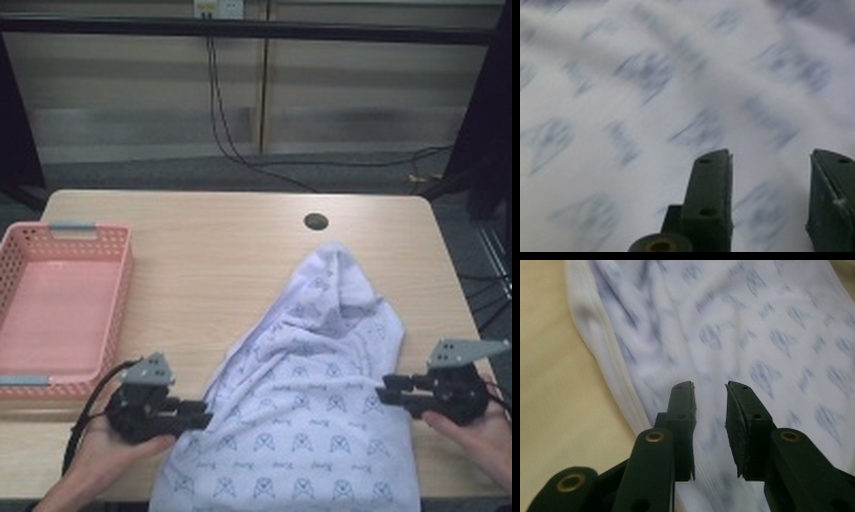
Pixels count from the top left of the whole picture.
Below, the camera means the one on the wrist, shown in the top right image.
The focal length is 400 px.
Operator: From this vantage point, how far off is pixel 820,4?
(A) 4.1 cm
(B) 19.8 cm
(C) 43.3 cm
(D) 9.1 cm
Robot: B
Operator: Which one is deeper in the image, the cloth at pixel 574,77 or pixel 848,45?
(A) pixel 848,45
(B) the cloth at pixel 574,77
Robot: B
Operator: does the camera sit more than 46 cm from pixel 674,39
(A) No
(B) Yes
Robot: A
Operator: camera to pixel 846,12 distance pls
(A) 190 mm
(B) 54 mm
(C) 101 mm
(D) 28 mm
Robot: A
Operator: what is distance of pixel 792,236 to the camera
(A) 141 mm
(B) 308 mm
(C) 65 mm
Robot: A
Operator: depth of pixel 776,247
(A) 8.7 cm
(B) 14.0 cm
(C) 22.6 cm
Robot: B
